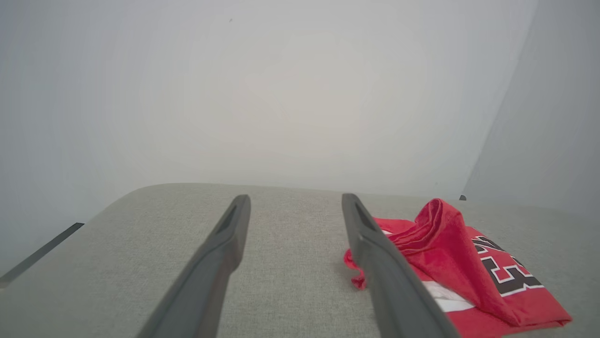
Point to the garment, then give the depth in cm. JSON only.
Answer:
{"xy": [468, 263], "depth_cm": 24.2}

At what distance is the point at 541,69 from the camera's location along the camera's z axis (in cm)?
61.2

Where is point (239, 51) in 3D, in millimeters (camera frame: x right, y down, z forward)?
(-156, -295, 606)

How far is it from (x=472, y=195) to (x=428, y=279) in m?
0.712

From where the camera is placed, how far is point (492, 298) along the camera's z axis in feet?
0.741

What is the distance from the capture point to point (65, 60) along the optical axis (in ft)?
2.008

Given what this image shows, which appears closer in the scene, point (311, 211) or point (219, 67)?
point (311, 211)

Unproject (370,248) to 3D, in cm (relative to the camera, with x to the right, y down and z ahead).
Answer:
(2.3, 2.8, 7.5)

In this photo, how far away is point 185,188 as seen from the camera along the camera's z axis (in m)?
0.486

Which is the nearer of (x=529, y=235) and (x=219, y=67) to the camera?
(x=529, y=235)

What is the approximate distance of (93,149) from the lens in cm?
73.0

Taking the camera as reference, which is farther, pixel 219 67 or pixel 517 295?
pixel 219 67

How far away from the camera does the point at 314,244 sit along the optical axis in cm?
32.5

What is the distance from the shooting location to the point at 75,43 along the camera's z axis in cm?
59.5

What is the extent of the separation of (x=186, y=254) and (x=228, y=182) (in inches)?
19.12

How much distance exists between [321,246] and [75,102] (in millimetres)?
837

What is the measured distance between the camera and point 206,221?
0.366 metres

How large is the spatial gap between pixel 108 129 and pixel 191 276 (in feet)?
2.837
